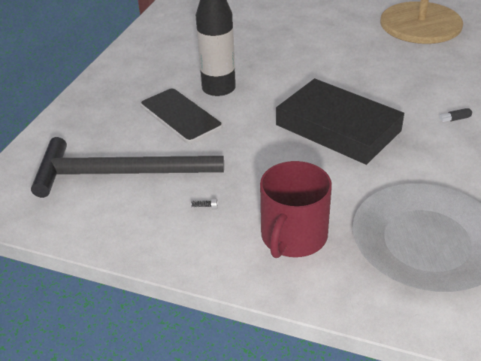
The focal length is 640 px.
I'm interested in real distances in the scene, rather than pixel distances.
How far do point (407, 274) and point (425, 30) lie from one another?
625 mm

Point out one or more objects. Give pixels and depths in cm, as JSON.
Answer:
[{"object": "box", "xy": [340, 120], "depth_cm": 98.1}, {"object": "bolt", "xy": [205, 204], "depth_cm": 88.9}]

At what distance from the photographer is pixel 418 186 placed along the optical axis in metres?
0.892

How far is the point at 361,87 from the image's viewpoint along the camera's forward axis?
1.114m

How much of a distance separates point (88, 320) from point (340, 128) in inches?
45.94

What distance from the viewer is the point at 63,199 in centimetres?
92.0

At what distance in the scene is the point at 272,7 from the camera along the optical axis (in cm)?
135.8

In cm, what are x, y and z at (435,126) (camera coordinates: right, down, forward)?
(31.0, -8.6, 102.1)

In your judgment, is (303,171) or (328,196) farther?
(303,171)

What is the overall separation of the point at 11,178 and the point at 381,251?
54.9 centimetres

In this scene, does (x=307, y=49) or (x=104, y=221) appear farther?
(x=307, y=49)

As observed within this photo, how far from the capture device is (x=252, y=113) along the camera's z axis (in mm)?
1065

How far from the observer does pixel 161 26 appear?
131.1cm

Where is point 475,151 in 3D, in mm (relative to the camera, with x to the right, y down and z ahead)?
(355, -44, 971)

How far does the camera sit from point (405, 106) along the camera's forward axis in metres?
1.067

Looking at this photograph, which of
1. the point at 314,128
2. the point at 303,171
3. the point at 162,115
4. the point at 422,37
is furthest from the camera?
the point at 422,37

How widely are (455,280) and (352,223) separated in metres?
0.157

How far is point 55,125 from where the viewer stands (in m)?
1.060
